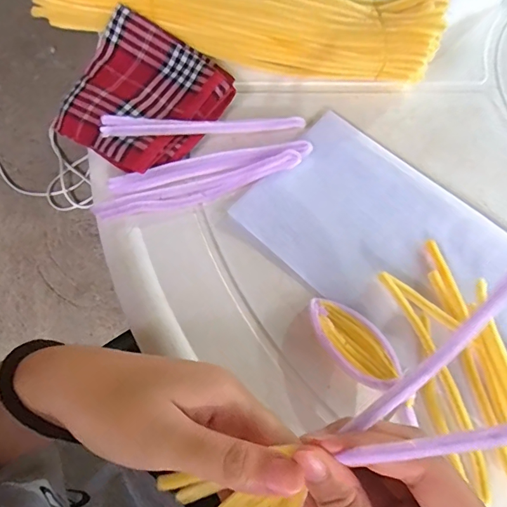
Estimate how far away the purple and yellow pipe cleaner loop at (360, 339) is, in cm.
27.3
